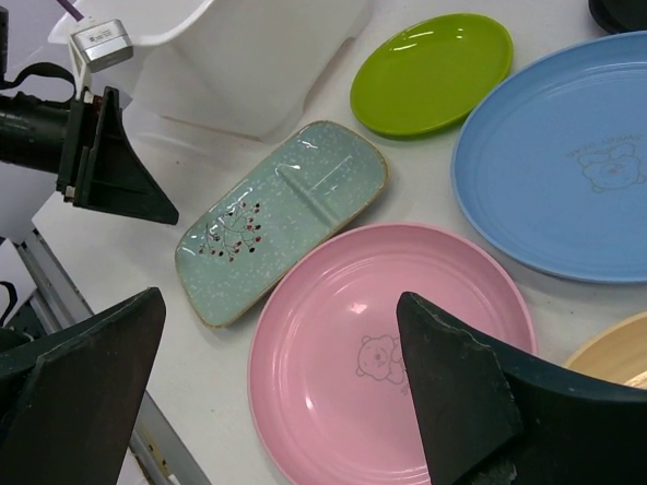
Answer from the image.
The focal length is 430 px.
How should I move, left or right, to get my gripper in line with the blue plate near (x=549, y=166)?
A: left B: right
Answer:
B
What's the horizontal offset of the pink plate near (x=330, y=398) from the tool tip in this view?
A: right: 3.0 cm B: left: 3.0 cm
Answer:
A
In the photo, does the tan plate near (x=614, y=356) appear to the left of the hand?
A: No B: Yes
Answer:
A
My fingers vs the lime green plate near (x=426, y=78): how far apart, left to right?
A: right: 12.9 cm B: left: 12.9 cm
Answer:
A
how much further does the gripper need to advance to be level with the pink plate near (x=330, y=398)
A: 5.5 cm B: 3.3 cm
Answer:
B
